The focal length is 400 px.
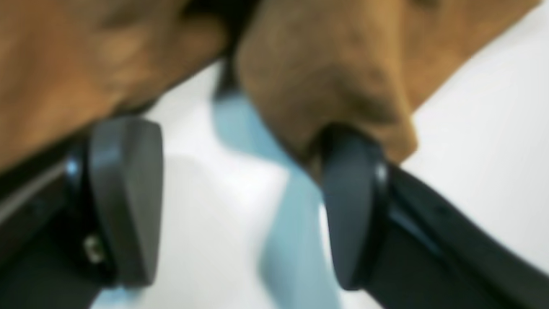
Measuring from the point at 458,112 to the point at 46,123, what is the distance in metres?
0.135

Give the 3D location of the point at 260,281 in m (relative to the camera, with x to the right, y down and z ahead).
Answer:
(-0.004, 0.037, 0.113)

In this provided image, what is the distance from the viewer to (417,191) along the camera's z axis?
3.28 inches

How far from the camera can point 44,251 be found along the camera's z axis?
0.228 ft

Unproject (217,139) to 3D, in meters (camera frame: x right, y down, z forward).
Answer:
(-0.018, -0.005, 0.125)

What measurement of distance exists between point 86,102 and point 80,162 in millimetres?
46

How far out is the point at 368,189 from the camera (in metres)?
0.084

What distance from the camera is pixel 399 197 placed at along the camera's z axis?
0.271 feet

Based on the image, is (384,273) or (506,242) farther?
(506,242)

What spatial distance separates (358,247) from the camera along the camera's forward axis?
0.289 ft

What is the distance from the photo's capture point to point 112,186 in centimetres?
7.7

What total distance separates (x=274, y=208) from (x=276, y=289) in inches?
0.95

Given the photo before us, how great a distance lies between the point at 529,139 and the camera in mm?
146

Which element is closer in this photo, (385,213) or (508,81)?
(385,213)

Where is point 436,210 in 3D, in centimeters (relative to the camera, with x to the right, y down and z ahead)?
(3.1, 1.1, 7.8)

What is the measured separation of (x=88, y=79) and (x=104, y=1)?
23mm

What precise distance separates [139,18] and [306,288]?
9.4cm

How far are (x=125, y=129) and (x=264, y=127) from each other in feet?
0.180

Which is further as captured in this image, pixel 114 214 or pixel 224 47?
pixel 224 47

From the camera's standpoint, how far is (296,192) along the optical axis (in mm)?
124

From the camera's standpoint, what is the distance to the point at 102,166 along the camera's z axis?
0.249 feet
